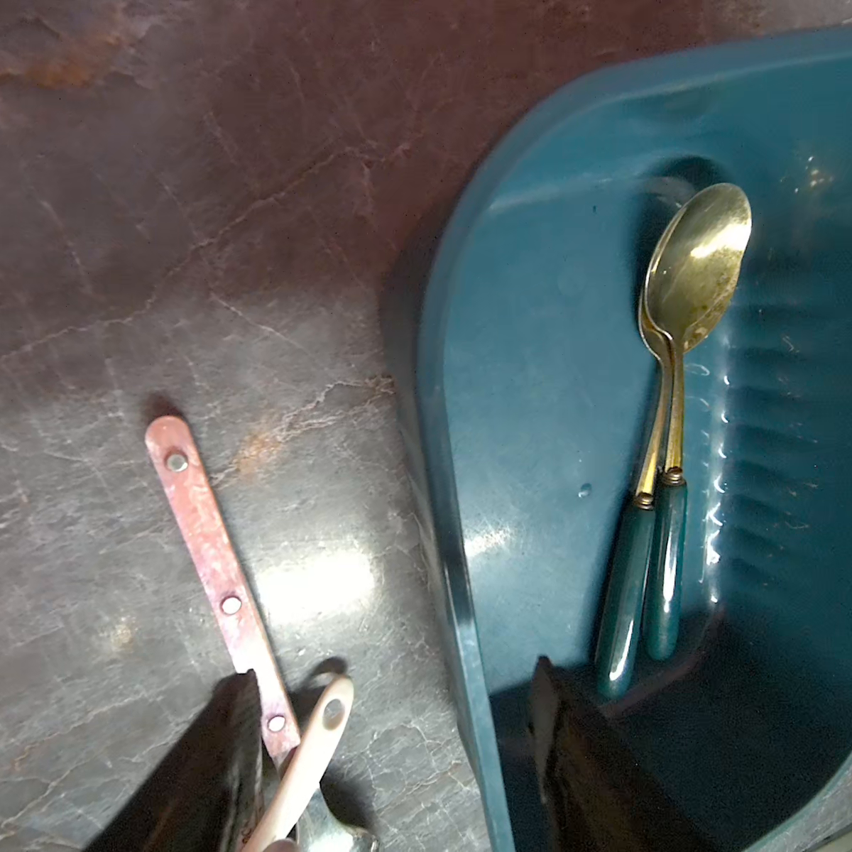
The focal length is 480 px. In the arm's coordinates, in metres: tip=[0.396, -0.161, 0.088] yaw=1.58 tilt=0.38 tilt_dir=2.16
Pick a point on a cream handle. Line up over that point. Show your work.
Cream handle: at (320, 735)
Going straight down, the gripper lands at: (330, 524)
Error right in the image ~ -0.009 m
Error up in the image ~ -0.070 m
Image right, in the arm's axes = (cos(yaw), sin(yaw)) = (cos(1.58), sin(1.58)) = (-0.009, 1.000)
Image up, in the arm's axes = (-sin(yaw), cos(yaw)) = (-1.000, -0.009)
Move = error right * image right + error up * image up = -0.009 * (-0.009, 1.000) + (-0.070) * (-1.000, -0.009) = (0.070, -0.008) m
Target = tip + move = (0.396, -0.161) + (0.070, -0.008) = (0.466, -0.169) m
Distance to move = sqrt(0.070**2 + (-0.008)**2) = 0.070 m
Lined up already (within 0.02 m)? 0.070 >= 0.02, so no
